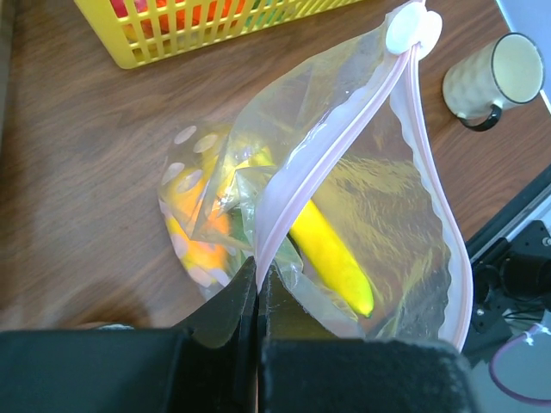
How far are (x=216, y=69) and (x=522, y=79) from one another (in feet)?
1.236

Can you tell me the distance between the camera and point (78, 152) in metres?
0.341

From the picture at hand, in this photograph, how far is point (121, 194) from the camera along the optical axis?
13.87 inches

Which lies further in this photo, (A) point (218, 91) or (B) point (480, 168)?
(B) point (480, 168)

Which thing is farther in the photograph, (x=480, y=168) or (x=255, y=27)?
(x=480, y=168)

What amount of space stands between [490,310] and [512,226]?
13.7cm

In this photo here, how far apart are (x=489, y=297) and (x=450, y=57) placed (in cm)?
35.5

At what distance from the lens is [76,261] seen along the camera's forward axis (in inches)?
13.29

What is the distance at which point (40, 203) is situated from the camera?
330mm

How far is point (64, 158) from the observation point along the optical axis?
33.7cm

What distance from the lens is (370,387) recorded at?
3.2 cm

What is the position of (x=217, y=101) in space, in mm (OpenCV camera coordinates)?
(-73, -124, 385)

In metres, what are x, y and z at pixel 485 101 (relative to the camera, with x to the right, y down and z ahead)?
(0.261, -0.139, 0.425)

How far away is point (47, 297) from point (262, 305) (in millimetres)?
330

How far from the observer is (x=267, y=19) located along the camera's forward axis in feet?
1.221

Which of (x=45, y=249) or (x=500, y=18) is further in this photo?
(x=500, y=18)

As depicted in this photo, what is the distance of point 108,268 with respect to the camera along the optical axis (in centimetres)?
34.6
